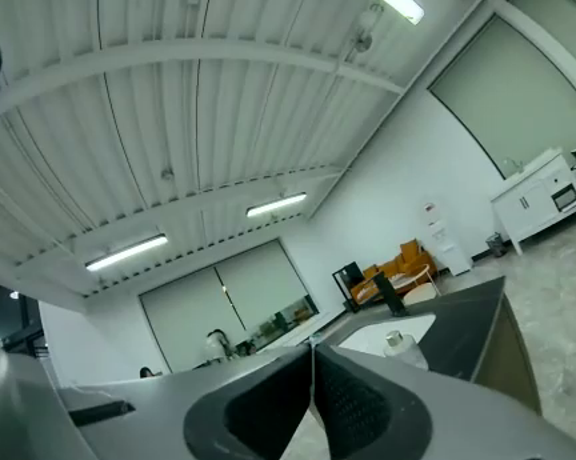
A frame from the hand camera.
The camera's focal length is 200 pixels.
Need depth of the bottle located at x=399, y=347 from the camera. Use meters. Format: JSON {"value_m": 0.30}
Camera distance of pixel x=479, y=251? Use meters. Format: JSON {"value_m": 2.28}
how far away is the bottle located at x=399, y=347 from pixel x=307, y=179
Use meters. Format: JSON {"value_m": 3.57}
distance camera pixel x=375, y=134
Use meters. Format: JSON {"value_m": 3.34}
I'm checking: pixel x=226, y=74 further than 0.7 meters from the camera? Format: JSON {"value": true}
